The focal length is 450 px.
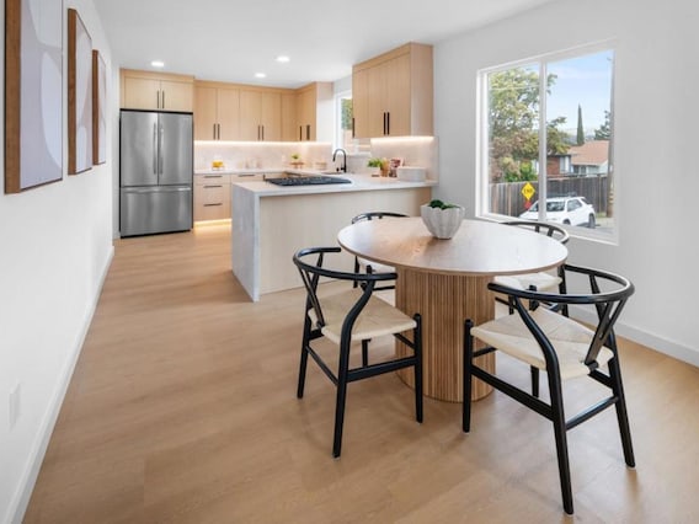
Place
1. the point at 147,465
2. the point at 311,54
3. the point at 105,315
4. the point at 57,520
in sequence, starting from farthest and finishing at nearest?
the point at 311,54 > the point at 105,315 > the point at 147,465 > the point at 57,520

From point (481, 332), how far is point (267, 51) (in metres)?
4.67

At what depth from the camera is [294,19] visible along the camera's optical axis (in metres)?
4.10

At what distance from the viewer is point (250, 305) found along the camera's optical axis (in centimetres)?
380

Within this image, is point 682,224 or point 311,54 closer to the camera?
point 682,224

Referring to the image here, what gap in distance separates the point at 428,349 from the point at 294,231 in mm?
2221

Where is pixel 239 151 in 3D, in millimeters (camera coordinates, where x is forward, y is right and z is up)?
(8321, -2030, 2025)

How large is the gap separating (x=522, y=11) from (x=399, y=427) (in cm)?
354

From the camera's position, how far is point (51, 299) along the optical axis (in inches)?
83.4

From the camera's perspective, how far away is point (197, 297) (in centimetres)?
399

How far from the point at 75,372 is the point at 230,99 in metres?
6.27

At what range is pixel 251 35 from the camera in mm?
4634

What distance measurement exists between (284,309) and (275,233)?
0.77 m

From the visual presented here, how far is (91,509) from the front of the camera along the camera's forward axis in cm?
156

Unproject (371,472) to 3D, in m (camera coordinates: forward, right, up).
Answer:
(1.77, 0.08, -0.82)

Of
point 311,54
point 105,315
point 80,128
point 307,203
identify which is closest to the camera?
point 80,128

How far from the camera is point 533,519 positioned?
60.9 inches

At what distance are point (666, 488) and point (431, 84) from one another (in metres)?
4.22

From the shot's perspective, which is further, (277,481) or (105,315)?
(105,315)

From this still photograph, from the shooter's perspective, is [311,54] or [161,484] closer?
[161,484]

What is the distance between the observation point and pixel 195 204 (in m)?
7.50

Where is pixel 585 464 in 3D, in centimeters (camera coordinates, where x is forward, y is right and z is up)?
(183, 94, -81)

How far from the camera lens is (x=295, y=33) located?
15.0 ft
